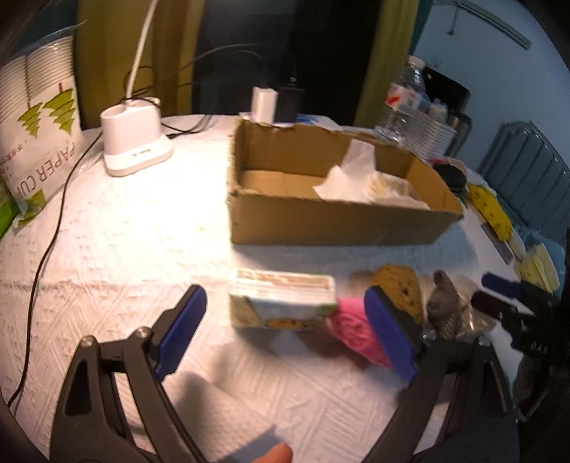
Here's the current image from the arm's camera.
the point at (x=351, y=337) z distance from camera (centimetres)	11.8
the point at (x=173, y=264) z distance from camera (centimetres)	16.1
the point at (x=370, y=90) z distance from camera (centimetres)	77.2
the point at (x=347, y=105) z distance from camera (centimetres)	88.7
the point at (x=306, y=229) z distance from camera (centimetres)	17.8
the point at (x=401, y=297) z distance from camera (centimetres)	14.7
